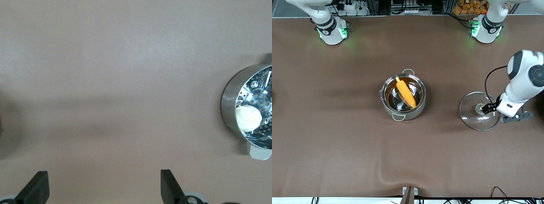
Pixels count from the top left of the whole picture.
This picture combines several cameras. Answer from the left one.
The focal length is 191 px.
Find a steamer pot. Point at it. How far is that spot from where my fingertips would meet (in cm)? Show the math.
Where the fingertips would meet: pixel (105, 172), depth ≈ 16.4 cm
Steamer pot: pixel (265, 109), depth ≈ 57.8 cm
Forward = object depth − fingertip depth = 57.8 − 16.4 = 41.4 cm
Right of the fingertips ≈ 46.4 cm
Down from the fingertips ≈ -4.0 cm
Distance = √(forward² + right² + down²) = √(41.4² + 46.4² + (-4.0)²) = 62.3 cm
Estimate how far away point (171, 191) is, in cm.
11.8
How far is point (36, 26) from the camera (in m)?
0.57
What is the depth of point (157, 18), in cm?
54.7
